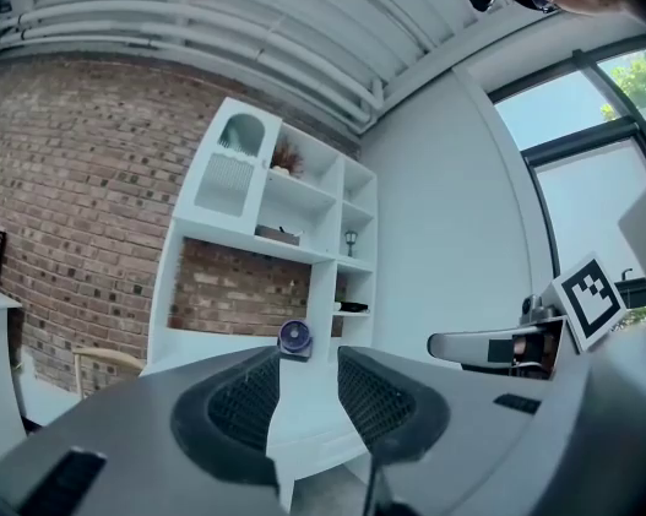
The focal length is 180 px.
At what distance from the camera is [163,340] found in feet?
1.858

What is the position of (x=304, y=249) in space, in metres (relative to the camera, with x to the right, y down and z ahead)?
(-0.081, -0.038, 0.815)

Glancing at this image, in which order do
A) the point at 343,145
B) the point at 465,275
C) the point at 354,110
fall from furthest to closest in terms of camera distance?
1. the point at 343,145
2. the point at 354,110
3. the point at 465,275

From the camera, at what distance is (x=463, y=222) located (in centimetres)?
83.9

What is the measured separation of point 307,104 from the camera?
1323 millimetres

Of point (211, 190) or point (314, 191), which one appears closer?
point (211, 190)

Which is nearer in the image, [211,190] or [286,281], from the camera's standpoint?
[211,190]

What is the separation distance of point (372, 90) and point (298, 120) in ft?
2.376

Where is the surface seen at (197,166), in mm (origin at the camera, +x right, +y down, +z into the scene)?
(-463, -346, 562)

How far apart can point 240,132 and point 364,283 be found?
1.001m

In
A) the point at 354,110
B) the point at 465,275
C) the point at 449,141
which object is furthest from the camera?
the point at 354,110

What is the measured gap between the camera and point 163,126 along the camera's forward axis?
704 millimetres

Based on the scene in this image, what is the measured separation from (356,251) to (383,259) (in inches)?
9.29

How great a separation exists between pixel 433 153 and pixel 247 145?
3.679 feet

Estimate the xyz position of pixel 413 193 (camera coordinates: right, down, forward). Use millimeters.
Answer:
(602, -425, 1130)

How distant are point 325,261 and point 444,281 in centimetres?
63.2

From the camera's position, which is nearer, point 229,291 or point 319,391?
point 319,391

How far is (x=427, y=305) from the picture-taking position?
92.8 centimetres

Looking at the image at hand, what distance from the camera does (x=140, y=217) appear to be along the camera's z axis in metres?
0.641

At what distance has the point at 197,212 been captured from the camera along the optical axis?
1.812ft

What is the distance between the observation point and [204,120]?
850 mm

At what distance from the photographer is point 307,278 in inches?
44.85

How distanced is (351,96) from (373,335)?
201.4 cm
